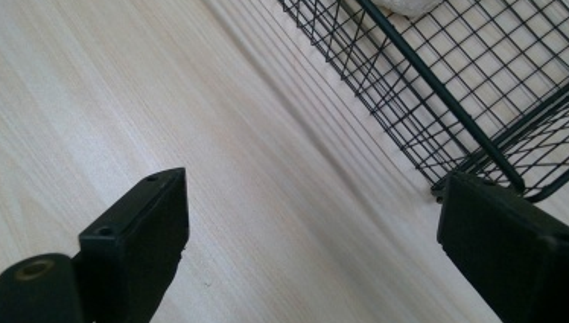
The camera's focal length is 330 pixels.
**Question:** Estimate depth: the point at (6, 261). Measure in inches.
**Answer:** ~7.2 in

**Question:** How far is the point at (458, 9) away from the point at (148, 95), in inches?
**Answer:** ~7.5 in

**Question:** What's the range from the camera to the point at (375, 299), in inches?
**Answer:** ~6.9 in

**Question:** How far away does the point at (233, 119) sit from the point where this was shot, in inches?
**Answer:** ~7.5 in

